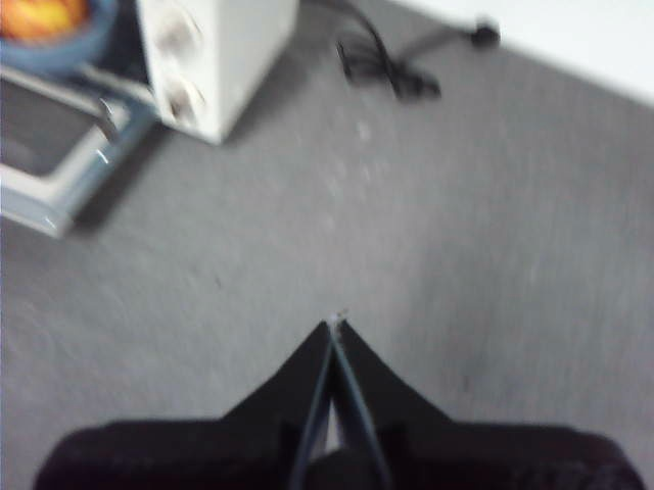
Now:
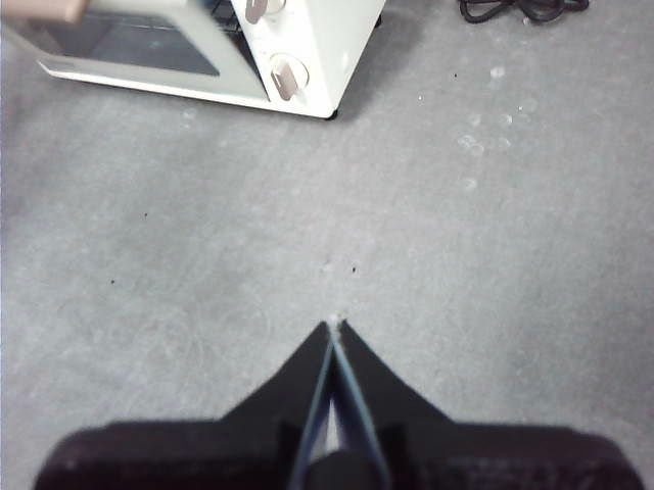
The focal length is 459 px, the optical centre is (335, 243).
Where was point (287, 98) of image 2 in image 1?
[179, 119]
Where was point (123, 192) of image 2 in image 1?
out of view
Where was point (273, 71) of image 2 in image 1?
[169, 93]
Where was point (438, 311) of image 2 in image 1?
[288, 329]
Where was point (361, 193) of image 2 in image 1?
[234, 214]
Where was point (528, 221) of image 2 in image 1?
[369, 261]
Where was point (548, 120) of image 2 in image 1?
[396, 181]
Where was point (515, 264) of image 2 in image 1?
[354, 296]
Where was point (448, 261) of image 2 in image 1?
[302, 287]
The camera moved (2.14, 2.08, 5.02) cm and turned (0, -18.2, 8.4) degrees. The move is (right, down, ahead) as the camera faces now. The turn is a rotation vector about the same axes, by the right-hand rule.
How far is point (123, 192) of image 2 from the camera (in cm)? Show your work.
Same point in image 1: out of view, so can't triangulate
Depth by eye ≈ 46.8 cm
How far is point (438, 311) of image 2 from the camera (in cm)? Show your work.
Same point in image 1: (288, 329)
Lens distortion: small
Without the rotation = (288, 329) rotated by (0, 18.2, -8.4) degrees = (449, 326)
Disparity in y = 326 - 311 = 15 px
Pixels from centre = 326 - 243 = 83 px
Depth = (focal length * move down - pixels from centre * move ahead) / disparity = (459 * 2.08 - 83 * 5.02) / 15 = (954.72 - 416.66) / 15 = 538.06 / 15 = 35.9 cm
